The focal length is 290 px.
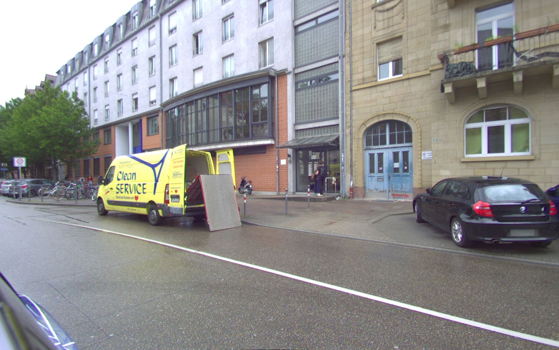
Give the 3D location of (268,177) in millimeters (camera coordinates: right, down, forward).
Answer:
(-422, 195, 18183)

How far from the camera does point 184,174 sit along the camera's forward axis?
27.5ft

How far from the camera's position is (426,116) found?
12.4 metres

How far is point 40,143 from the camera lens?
1187 inches

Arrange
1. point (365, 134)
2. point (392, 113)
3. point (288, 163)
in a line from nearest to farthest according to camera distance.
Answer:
point (392, 113)
point (365, 134)
point (288, 163)

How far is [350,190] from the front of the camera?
14481 millimetres

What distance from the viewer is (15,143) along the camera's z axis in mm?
34865

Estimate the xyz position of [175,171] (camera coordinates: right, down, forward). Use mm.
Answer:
(-2964, -72, 8638)

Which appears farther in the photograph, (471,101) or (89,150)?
(89,150)

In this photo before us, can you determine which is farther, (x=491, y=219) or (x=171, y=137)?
(x=171, y=137)

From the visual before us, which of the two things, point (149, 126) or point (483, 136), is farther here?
point (149, 126)

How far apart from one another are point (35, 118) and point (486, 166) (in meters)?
38.4

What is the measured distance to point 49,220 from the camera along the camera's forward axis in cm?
1088

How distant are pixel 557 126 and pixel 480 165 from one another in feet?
7.82

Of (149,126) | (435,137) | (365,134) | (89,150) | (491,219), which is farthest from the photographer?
(89,150)

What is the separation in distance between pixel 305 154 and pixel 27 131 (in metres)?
33.6

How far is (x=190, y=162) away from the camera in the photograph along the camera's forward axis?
36.3 ft

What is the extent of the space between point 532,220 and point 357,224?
4.07 m

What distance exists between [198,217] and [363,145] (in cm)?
855

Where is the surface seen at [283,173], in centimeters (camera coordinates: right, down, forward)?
(51, -4, 1737)

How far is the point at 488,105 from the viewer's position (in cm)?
1085

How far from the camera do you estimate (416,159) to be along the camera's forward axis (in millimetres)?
12680

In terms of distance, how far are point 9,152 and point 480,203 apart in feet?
167
